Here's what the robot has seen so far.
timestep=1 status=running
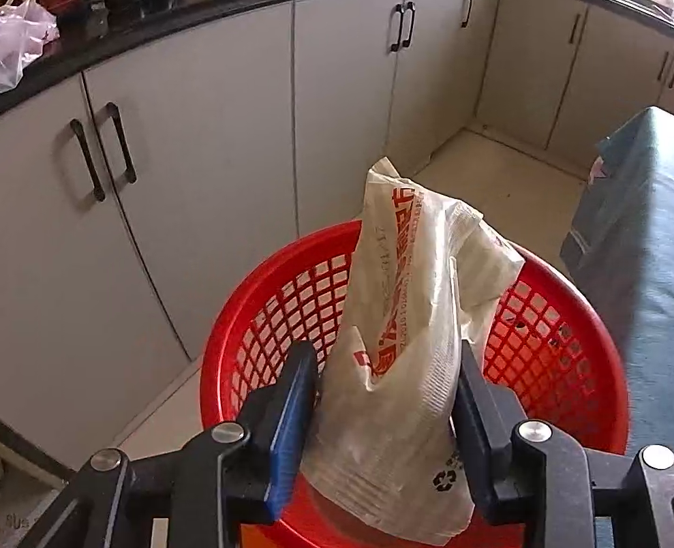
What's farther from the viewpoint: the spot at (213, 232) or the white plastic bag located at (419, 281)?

The spot at (213, 232) is farther.

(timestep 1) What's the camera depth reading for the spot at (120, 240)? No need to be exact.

Close to 0.60 m.

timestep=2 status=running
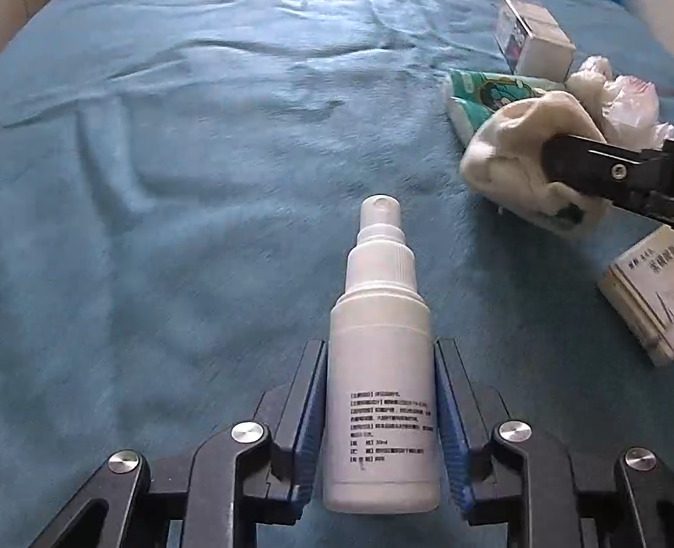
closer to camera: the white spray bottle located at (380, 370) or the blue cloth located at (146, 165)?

The white spray bottle is closer.

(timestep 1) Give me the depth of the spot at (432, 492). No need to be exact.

0.10 m from the camera.

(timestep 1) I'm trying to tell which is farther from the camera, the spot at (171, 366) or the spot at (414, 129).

The spot at (414, 129), I'd say.

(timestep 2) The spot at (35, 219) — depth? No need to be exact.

About 0.17 m.

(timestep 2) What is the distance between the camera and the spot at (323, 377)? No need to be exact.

Roughly 0.11 m from the viewpoint.

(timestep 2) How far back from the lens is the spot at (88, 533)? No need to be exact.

About 0.06 m from the camera.

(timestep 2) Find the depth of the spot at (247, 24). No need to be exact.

It's 0.25 m away.

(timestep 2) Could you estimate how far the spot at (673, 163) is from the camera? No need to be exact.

Roughly 0.08 m.

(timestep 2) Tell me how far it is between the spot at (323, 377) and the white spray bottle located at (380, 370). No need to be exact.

Around 0.02 m, point to point.

